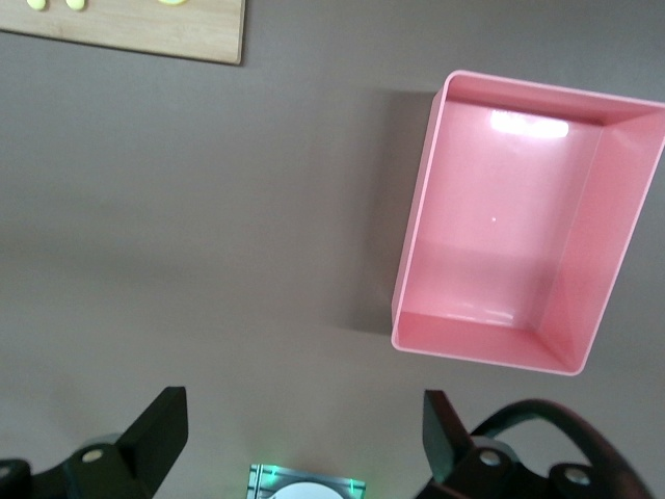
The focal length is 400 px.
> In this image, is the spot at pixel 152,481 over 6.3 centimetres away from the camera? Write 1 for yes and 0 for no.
1
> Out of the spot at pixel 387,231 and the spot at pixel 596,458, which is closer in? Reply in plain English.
In the depth comparison of the spot at pixel 387,231 and the spot at pixel 596,458, the closer one is the spot at pixel 596,458.
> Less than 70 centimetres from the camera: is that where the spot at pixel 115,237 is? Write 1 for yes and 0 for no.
1
